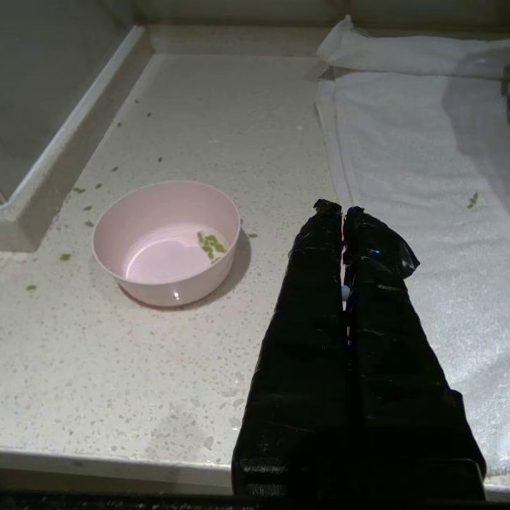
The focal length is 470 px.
[request] check: width of the pink bowl at (166, 231) < 20 centimetres?
[reply] Yes
